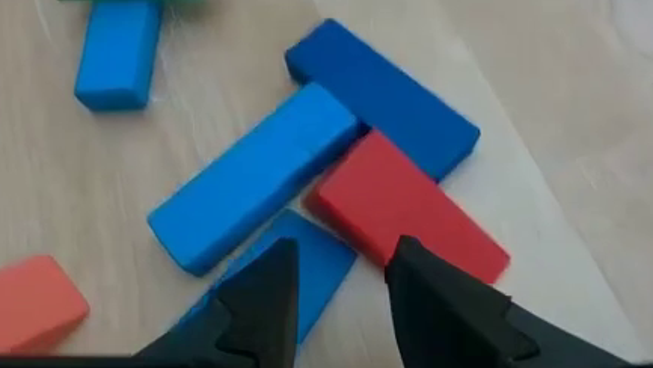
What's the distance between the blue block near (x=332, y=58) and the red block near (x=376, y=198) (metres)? 0.058 metres
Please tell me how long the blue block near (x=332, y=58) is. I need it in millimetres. 72 millimetres
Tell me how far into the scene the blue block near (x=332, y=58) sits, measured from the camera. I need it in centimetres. 17.6 centimetres
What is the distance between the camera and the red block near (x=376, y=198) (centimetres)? 14.7 centimetres
